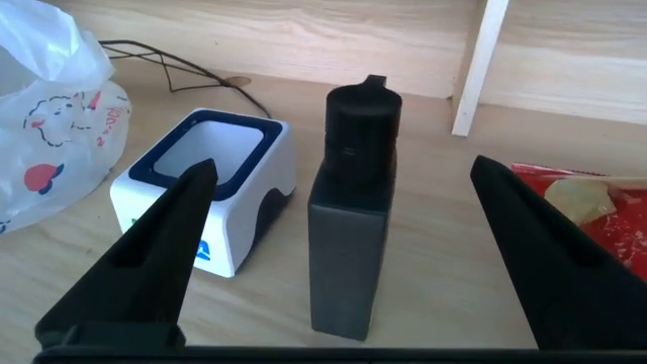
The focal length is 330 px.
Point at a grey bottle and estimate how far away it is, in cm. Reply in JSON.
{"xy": [348, 266], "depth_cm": 14.9}
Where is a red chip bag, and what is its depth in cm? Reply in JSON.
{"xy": [595, 201], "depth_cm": 19.4}
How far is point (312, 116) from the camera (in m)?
0.42
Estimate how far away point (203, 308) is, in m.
0.21
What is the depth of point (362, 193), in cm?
13.6
